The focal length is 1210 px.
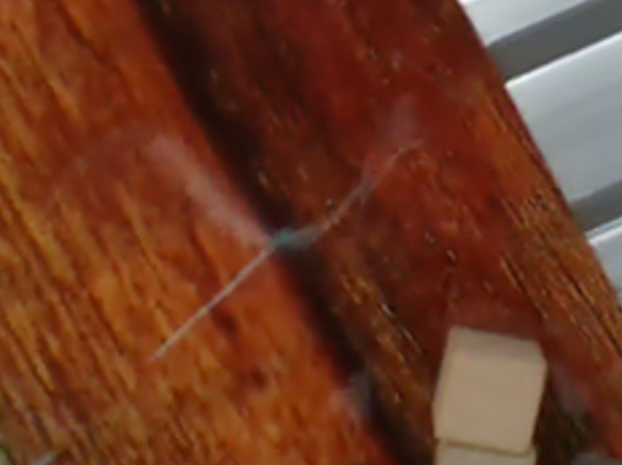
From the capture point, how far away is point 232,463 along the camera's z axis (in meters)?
0.279

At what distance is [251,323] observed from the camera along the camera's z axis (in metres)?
0.275

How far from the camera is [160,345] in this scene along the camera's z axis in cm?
27.7

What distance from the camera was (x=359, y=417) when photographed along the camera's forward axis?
0.276m

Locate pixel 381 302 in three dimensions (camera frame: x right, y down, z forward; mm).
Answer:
(15, 16, 272)

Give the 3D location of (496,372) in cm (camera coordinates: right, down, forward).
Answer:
(3.8, 2.9, 25.1)

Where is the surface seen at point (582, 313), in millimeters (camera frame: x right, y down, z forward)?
(61, 18, 269)

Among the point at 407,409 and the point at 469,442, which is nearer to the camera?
the point at 469,442

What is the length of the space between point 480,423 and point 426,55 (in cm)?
8.0

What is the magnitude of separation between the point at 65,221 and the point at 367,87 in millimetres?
71

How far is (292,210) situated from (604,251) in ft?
0.230

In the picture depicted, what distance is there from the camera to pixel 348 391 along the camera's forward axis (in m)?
0.275

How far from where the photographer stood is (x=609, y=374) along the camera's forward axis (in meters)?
0.270

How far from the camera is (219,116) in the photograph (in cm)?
27.0

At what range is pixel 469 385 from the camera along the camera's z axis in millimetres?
252

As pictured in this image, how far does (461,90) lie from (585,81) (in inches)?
1.09

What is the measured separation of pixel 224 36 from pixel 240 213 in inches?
1.53

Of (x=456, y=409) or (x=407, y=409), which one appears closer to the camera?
(x=456, y=409)

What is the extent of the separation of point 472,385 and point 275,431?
0.049m

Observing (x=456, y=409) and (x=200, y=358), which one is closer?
(x=456, y=409)

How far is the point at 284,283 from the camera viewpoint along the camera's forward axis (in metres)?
0.273
